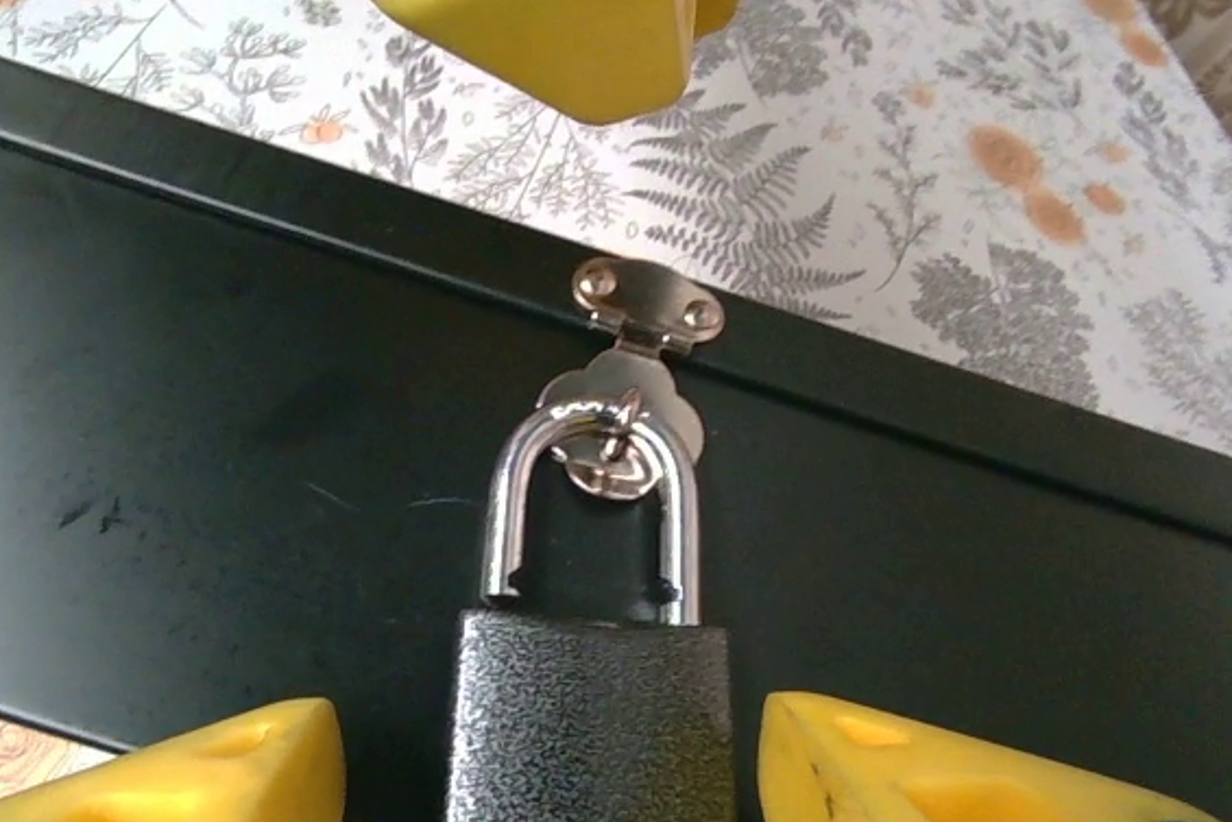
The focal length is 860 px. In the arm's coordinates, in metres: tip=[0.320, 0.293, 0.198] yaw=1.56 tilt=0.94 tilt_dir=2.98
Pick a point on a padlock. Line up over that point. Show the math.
Padlock: pixel (587, 755)
Spot straight below the gripper: (551, 738)
Error right in the picture ≈ 0.003 m
Error up in the picture ≈ -0.002 m
Picture right, in the arm's axes = (cos(yaw), sin(yaw)) = (cos(1.56), sin(1.56)) = (0.011, 1.000)
Picture up, in the arm's axes = (-sin(yaw), cos(yaw)) = (-1.000, 0.011)
Move = error right · picture right + error up · picture up = 0.003 · (0.011, 1.000) + (-0.002) · (-1.000, 0.011) = (0.002, 0.003) m
New position = tip + move = (0.320, 0.293) + (0.002, 0.003) = (0.322, 0.296) m
Distance to move = √(0.002² + 0.003²) = 0.004 m
Lined up before the move (within 0.02 m)? 0.004 < 0.02, so yes
